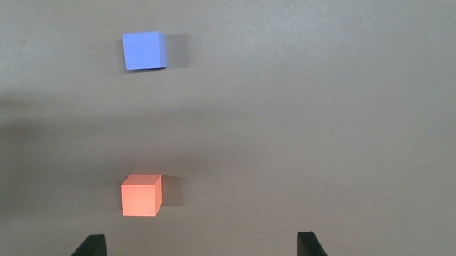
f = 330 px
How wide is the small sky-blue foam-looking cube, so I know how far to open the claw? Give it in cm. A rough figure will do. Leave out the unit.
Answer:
7
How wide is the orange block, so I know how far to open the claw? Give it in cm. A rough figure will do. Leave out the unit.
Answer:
7
